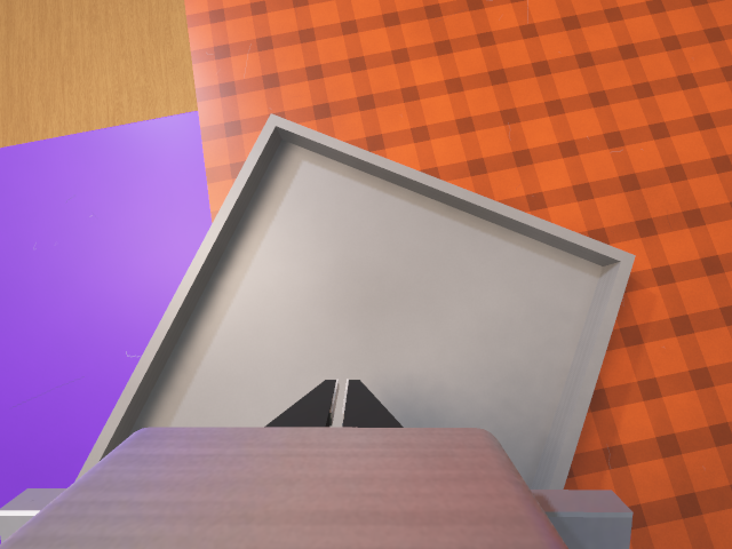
Question: Does the spot at column 18, row 177 fall at a range of less than 11 centimetres from the camera?
Answer: No

Question: Distance between the tray near column 380, row 307 and the spot at column 94, row 304 please
(in cm) A rough figure will do. Digits only.
Answer: 15

Question: Is the tray near column 380, row 307 nearer than 35 centimetres to the camera or not?
Answer: Yes

Question: Out of the spot at column 435, row 121 and the spot at column 368, row 372, which is closer in?
Answer: spot at column 368, row 372

Question: Measure the straight-line distance from the spot at column 18, row 177 to the spot at column 368, row 372. (in cm) A rough figure will do. Digits only.
Answer: 22

